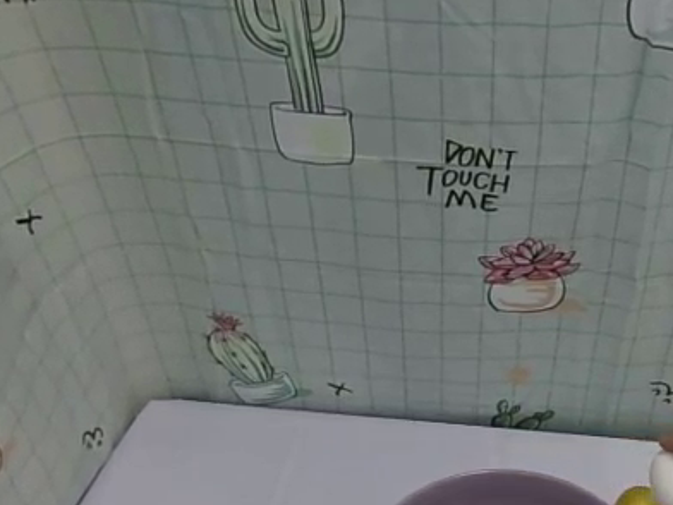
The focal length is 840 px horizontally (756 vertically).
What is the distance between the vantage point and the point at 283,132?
0.645 metres

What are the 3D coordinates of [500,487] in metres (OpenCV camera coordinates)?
(0.121, 0.194, 0.600)

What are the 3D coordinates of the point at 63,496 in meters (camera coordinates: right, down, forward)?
(-0.217, 0.218, 0.693)

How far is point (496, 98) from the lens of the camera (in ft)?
1.952

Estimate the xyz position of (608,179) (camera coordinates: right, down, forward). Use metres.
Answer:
(0.203, -0.063, 0.624)

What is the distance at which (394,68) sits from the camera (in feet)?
1.942

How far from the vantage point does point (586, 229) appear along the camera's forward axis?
2.148 ft

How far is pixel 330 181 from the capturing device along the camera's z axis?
661mm

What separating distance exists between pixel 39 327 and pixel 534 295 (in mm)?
391

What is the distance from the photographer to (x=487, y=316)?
717 mm

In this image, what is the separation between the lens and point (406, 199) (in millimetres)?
651

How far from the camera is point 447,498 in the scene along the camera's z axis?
59.8 cm

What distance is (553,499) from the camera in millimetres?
594
